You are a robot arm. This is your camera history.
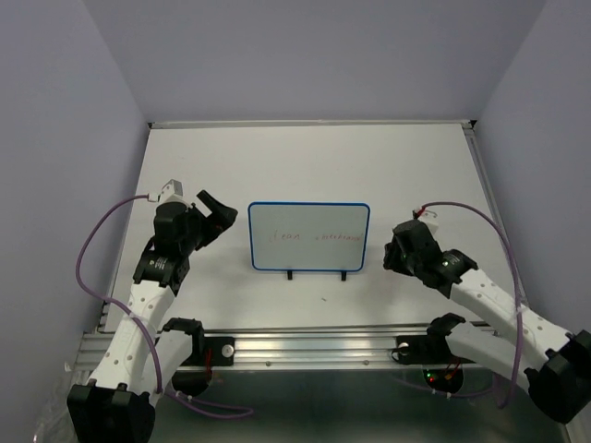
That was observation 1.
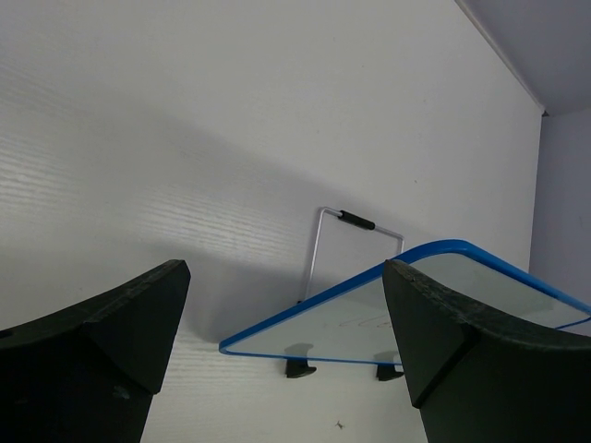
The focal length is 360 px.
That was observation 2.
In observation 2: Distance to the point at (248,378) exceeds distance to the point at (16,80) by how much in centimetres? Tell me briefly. by 10.5 centimeters
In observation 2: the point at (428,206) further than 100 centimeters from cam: no
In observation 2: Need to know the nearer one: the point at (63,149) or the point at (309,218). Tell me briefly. Should be the point at (63,149).
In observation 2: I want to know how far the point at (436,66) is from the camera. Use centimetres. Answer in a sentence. It's roughly 53.1 centimeters from the lens.
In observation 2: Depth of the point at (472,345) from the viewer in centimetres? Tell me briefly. About 7.4 centimeters.
